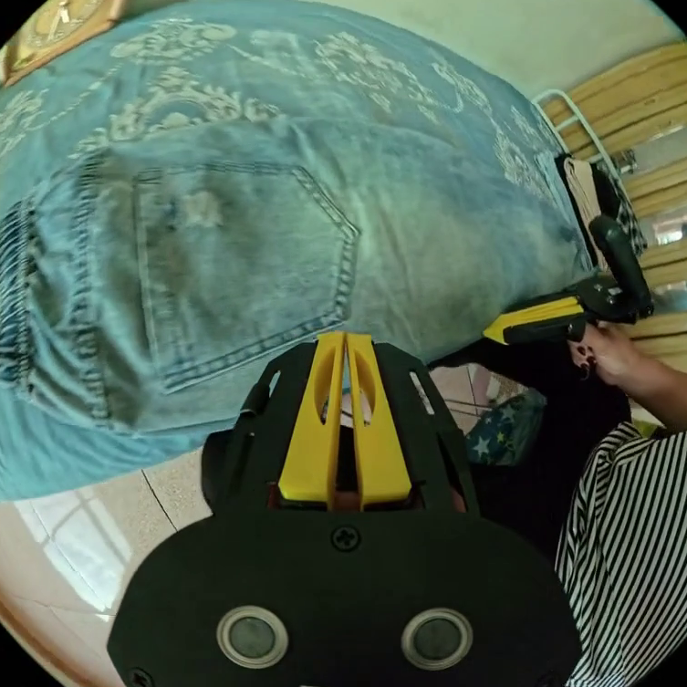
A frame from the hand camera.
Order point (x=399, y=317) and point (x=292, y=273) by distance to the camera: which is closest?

Point (x=292, y=273).

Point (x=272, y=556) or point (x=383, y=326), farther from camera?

Point (x=383, y=326).

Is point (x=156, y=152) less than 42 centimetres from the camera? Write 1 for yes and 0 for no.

1

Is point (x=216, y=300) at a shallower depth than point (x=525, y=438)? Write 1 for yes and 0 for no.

1

